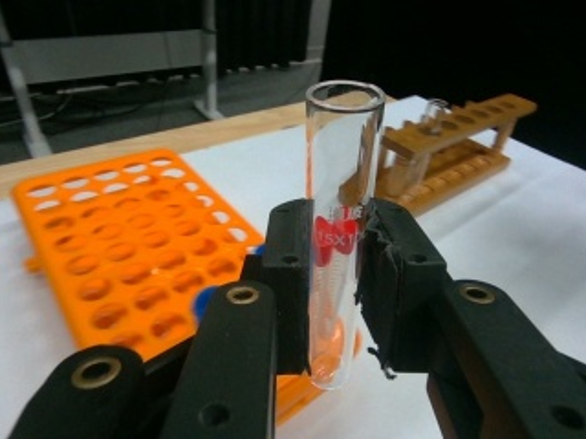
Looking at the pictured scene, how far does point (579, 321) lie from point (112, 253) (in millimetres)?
347

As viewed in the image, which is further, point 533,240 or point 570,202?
point 570,202

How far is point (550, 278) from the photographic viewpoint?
0.342 meters

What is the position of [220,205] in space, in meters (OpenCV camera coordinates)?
(-0.053, -0.010, 0.292)

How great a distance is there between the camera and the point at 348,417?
22.7 cm

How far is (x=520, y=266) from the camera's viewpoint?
351 millimetres

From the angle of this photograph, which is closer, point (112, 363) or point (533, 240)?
point (112, 363)

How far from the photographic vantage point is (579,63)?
84.5 centimetres

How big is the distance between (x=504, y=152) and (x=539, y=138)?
1.760 ft

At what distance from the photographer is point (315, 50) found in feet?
9.030

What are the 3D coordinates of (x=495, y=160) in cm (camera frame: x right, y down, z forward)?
(24.8, -7.3, 48.1)

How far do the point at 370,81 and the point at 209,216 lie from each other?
4.162ft

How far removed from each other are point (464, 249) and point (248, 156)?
0.811ft

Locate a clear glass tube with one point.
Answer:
(337, 211)

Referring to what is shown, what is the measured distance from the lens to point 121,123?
1.795 meters

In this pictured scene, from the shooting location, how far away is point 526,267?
35.0 cm

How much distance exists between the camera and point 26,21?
1.536m
